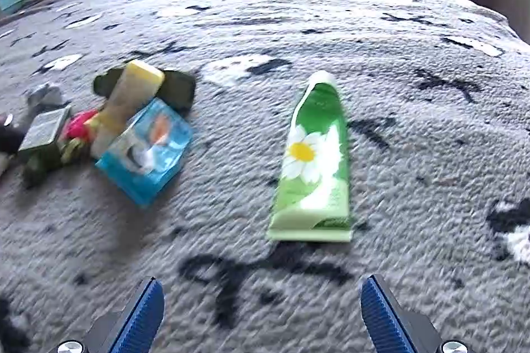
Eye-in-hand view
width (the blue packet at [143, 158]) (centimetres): 4
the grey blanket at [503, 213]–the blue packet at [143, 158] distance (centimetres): 24
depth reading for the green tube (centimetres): 19
